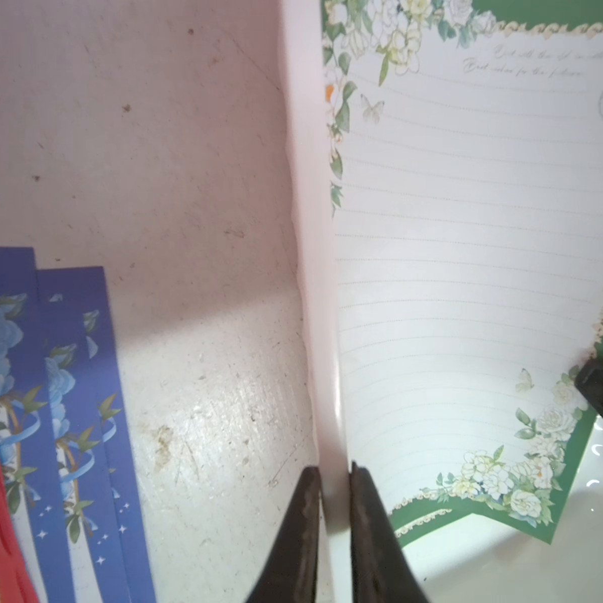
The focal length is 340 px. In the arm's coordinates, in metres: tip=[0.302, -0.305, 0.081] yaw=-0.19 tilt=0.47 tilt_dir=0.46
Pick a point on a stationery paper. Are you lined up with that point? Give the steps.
Stationery paper: at (74, 287)
Going straight down, the gripper lands at: (277, 386)
Error right in the picture: about -0.072 m
Error up in the picture: about 0.048 m
Picture right, in the arm's axes = (cos(yaw), sin(yaw)) = (cos(-0.19), sin(-0.19)) = (0.982, -0.189)
Picture up, in the arm's axes = (-sin(yaw), cos(yaw)) = (0.189, 0.982)
Move = error right * picture right + error up * picture up = -0.072 * (0.982, -0.189) + 0.048 * (0.189, 0.982) = (-0.062, 0.061) m
New position = tip + move = (0.302, -0.305) + (-0.062, 0.061) = (0.240, -0.244) m
Distance to move = sqrt((-0.062)^2 + 0.061^2) = 0.087 m
Lined up (within 0.02 m)? 0.087 >= 0.02, so no
